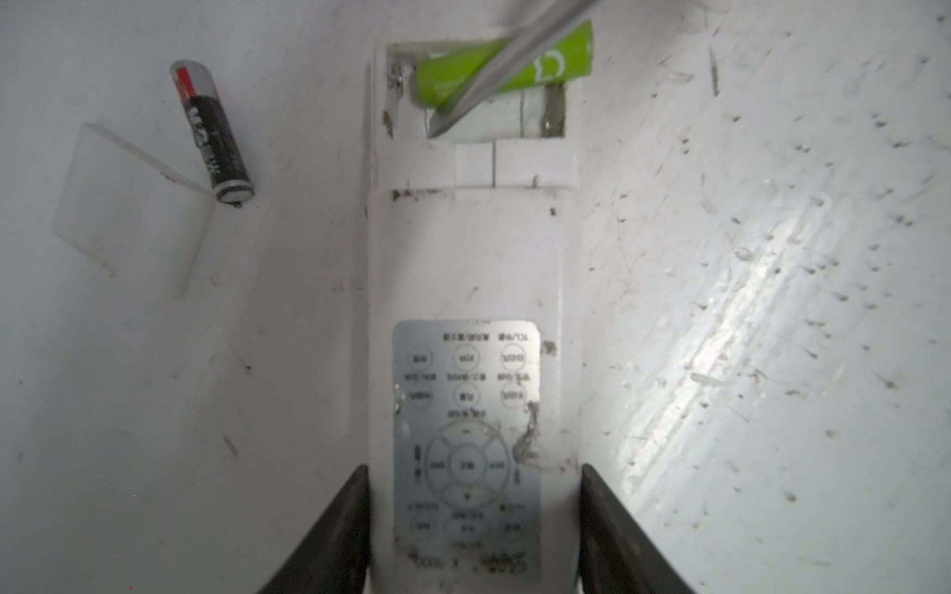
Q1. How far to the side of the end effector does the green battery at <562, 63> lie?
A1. 2.2 centimeters to the right

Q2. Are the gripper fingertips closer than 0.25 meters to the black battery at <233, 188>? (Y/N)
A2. Y

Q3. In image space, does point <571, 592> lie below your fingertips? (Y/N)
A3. Y

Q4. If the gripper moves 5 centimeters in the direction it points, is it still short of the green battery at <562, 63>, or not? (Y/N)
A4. N

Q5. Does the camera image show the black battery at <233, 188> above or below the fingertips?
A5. above

